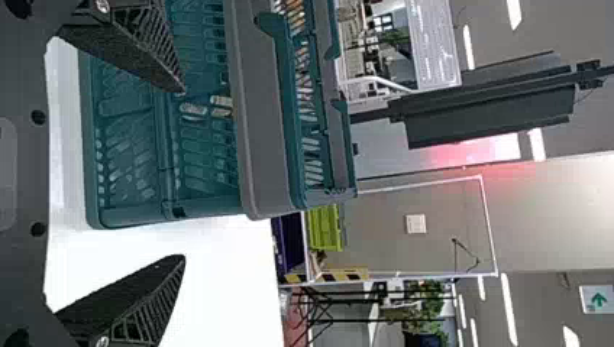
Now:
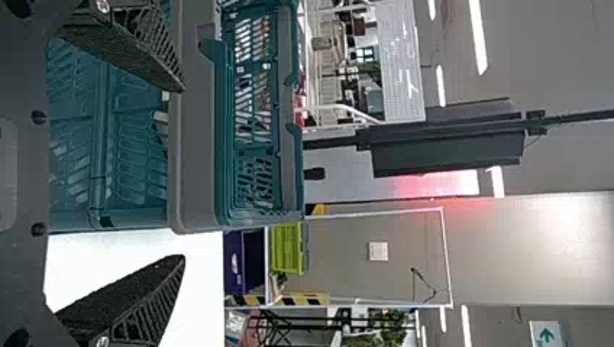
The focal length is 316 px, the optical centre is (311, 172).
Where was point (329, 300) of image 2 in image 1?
[368, 274]
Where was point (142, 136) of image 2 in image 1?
[204, 123]
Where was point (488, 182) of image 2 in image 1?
[528, 146]
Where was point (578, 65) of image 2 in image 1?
out of view
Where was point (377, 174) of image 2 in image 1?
[412, 145]
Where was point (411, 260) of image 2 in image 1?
[452, 231]
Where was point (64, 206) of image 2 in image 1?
[135, 199]
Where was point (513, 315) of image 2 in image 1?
[560, 282]
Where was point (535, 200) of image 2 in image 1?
[582, 160]
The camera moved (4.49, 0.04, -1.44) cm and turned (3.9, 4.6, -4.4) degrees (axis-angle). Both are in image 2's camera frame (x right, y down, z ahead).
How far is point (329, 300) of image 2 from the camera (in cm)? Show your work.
Match in image 1: (368, 274)
Lens distortion: small
With the camera's turn undone = (368, 274) rotated by (-3.9, -4.6, 4.4) degrees = (334, 300)
Parallax in x = 334 - 329 = 5 px, too small to triangulate
Depth ≈ 217.5 cm
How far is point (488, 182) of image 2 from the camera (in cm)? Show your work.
Match in image 1: (528, 146)
Lens distortion: small
With the camera's turn undone = (528, 146) rotated by (-3.9, -4.6, 4.4) degrees = (493, 183)
Parallax in x = 493 - 488 = 5 px, too small to triangulate
Depth ≈ 368.0 cm
